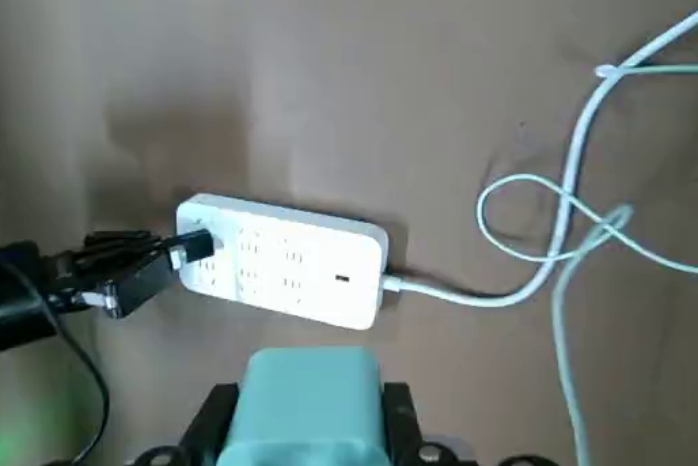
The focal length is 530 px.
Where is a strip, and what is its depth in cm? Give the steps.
Location: (285, 260)
Opposite edges: (269, 308), (287, 208)
Size in pixels = sqrt((287 - 269)**2 + (308 - 208)**2) = 102 px
Real size ~ 9.1 cm
Distance = focal length * real size / size in pixels = 530 * 9.1 / 102 = 47.3 cm
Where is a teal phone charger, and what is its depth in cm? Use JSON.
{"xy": [307, 428], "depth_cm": 12.9}
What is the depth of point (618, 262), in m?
0.395
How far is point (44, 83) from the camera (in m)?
0.475
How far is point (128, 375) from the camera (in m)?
0.580
